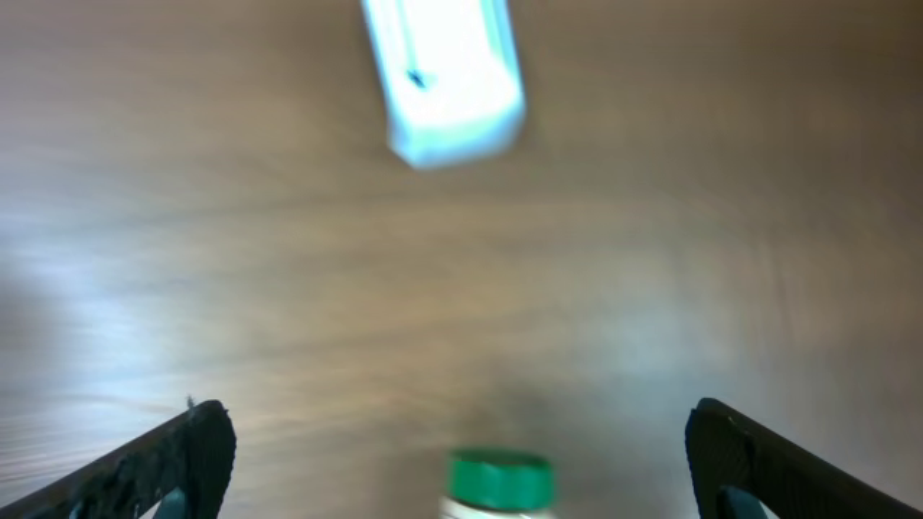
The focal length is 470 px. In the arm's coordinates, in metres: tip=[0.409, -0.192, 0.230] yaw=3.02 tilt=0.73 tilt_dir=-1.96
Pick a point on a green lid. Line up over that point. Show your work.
Green lid: pixel (501, 480)
Where the gripper would land: (379, 391)
Error right in the picture ≈ 0.068 m
Error up in the picture ≈ -0.048 m
Picture right, in the arm's axes = (cos(yaw), sin(yaw)) = (cos(3.02), sin(3.02)) = (-0.993, 0.121)
Picture up, in the arm's axes = (-sin(yaw), cos(yaw)) = (-0.121, -0.993)
Move = error right × picture right + error up × picture up = 0.068 × (-0.993, 0.121) + (-0.048) × (-0.121, -0.993) = (-0.062, 0.056) m
New position = tip + move = (0.409, -0.192) + (-0.062, 0.056) = (0.347, -0.136) m
Length of the move = √((-0.062)² + 0.056²) = 0.084 m
Lined up already (within 0.02 m)? 0.084 ≥ 0.02, so no
